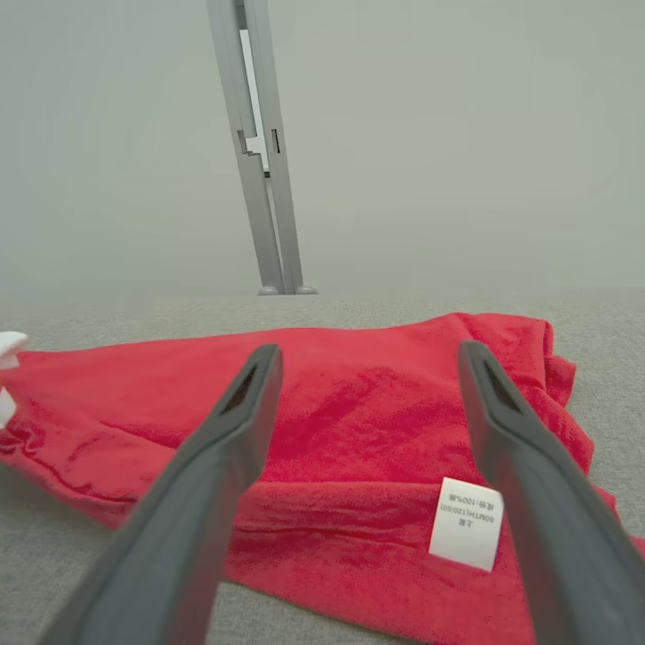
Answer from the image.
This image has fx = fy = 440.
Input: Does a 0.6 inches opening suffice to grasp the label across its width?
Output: no
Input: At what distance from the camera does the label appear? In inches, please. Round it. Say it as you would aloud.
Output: seven inches
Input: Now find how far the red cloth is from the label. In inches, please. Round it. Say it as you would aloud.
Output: three inches
